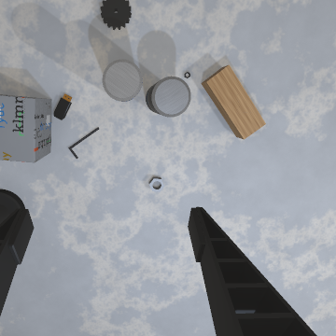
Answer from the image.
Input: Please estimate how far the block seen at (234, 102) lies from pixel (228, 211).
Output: ~21.6 centimeters.
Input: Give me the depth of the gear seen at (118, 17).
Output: ~43.0 centimeters.
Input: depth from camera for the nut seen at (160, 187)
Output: ~51.7 centimeters.
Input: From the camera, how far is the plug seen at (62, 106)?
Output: ~45.4 centimeters.
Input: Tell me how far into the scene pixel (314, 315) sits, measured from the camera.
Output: ~65.3 centimeters.
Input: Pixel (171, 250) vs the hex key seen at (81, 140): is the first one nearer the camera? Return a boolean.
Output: False
